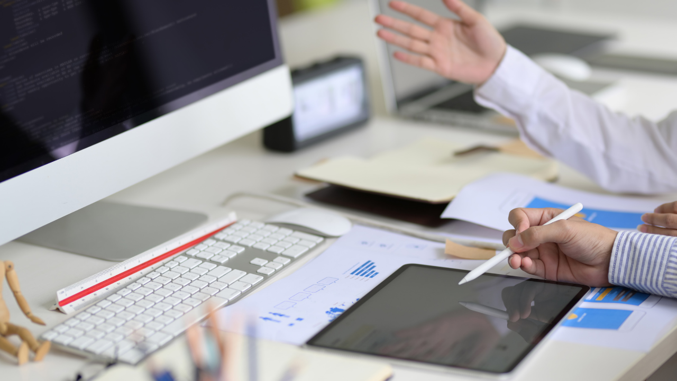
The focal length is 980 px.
Q: What distance separates the printed chart document @ (541, 193) from the camera? Measure in cm. Roughly is fine.
A: 119 cm
Q: Depth of the scale ruler @ (132, 269) from the viewer? Measure in cm. Roughly is fine.
A: 103 cm
Q: Find the depth of the graphics tablet @ (451, 319). Measure in cm. Roughly is fine.
A: 93 cm
Q: How distant is the monitor stand @ (113, 229) from the spot at (126, 37)? Measure in cm. Roughly is fine.
A: 23 cm
Q: Measure the graphics tablet @ (451, 319) to the computer mouse @ (313, 221), straight line. Measure in cm. Roughly is fine.
A: 26 cm
Q: Camera-to-computer mouse @ (313, 221) range? Measure in cm. Roughly is fine.
A: 113 cm
Q: Distance, the scale ruler @ (132, 269) to the printed chart document @ (541, 193)? Measure in cm. Roughly is fine.
A: 49 cm
Q: Which sits in front relative to the camera, the spot at (76, 305) or the spot at (132, 233)?
A: The spot at (76, 305)
